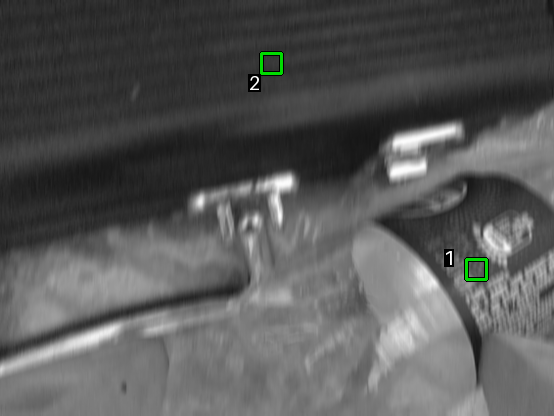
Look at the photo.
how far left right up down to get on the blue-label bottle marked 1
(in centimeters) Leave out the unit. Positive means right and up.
(3.8, 1.8)

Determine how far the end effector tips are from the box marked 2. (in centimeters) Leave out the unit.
6.9

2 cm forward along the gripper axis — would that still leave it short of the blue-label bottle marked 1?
no

